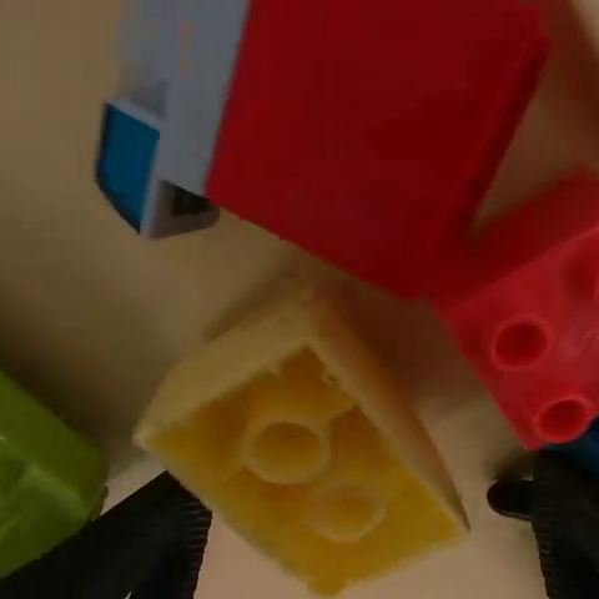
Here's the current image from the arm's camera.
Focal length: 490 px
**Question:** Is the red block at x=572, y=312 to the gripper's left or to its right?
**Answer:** Right

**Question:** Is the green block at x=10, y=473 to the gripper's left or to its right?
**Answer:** Left

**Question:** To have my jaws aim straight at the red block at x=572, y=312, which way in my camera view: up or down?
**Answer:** Up

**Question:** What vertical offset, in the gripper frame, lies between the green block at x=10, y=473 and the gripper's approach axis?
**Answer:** 1.1cm up

